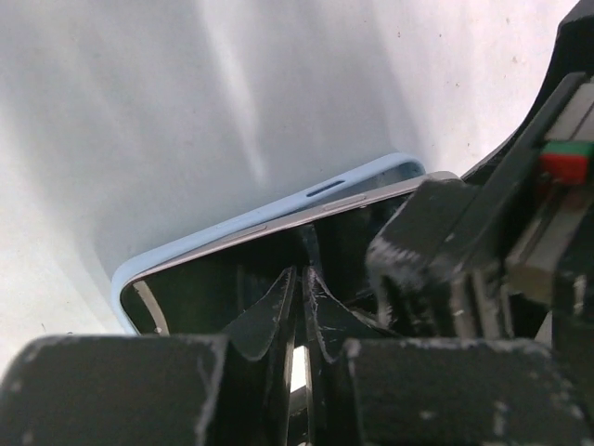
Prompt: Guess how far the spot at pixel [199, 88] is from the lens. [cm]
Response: 13.8 cm.

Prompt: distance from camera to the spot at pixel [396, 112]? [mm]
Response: 172 mm.

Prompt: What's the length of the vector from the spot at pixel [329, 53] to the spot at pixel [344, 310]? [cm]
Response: 10.9 cm.

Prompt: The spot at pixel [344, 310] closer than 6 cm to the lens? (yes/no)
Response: No.

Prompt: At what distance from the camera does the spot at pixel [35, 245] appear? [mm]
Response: 134 mm.

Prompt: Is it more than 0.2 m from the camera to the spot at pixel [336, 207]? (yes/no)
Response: No.

